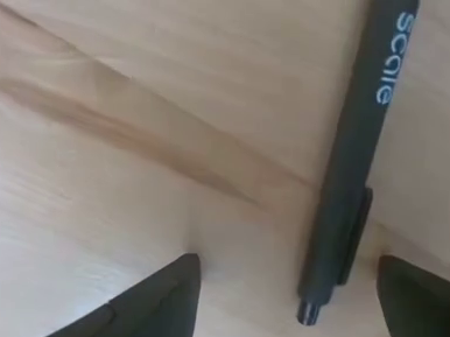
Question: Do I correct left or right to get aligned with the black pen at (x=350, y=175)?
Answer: Right

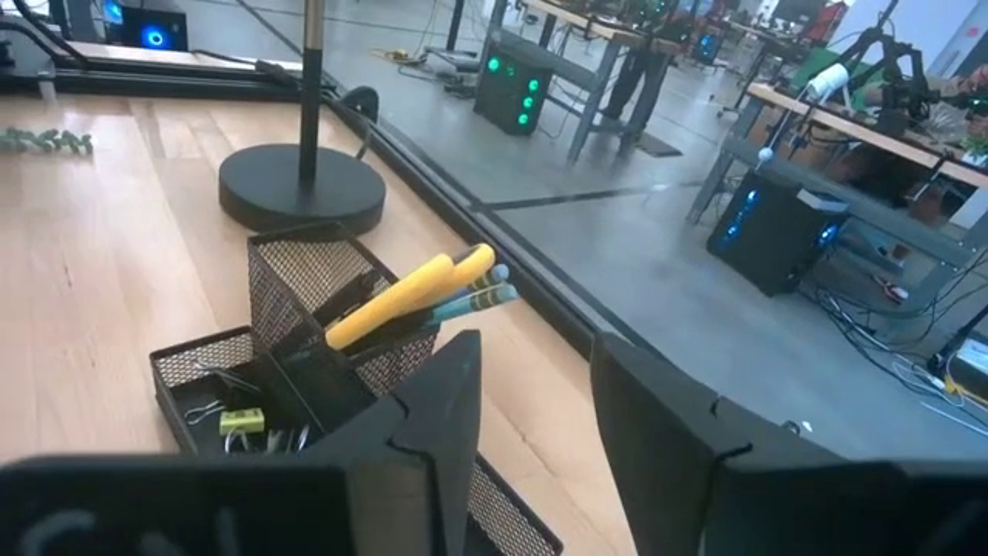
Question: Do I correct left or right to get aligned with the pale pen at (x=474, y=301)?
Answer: Left

